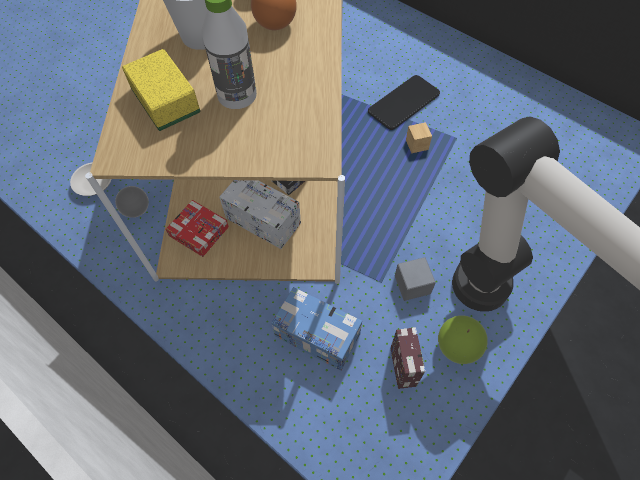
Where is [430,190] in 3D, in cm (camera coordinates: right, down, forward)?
(21.3, -9.5, 102.3)

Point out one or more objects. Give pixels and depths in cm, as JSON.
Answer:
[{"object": "ball", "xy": [132, 201], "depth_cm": 95.6}, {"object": "box", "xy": [261, 210], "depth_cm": 91.0}]

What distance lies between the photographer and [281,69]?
75.9cm

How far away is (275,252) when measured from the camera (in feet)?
3.124

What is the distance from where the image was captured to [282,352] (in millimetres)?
869

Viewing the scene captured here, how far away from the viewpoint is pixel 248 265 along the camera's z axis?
940mm

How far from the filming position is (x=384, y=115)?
3.627ft

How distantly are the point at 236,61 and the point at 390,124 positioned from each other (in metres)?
0.504

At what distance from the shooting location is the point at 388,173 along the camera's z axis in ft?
3.419

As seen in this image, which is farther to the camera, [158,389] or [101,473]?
[158,389]

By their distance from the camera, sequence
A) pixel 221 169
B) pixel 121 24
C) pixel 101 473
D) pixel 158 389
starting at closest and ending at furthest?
pixel 101 473
pixel 221 169
pixel 121 24
pixel 158 389

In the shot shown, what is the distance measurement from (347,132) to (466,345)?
0.508 meters

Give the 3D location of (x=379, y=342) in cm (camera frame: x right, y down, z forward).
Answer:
(9.8, 16.9, 87.5)

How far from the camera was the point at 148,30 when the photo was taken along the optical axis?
2.636ft

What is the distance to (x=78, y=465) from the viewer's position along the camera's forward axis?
0.442 metres

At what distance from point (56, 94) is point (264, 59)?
632mm

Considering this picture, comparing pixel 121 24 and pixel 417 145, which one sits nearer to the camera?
pixel 417 145

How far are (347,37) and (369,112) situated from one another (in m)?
0.244
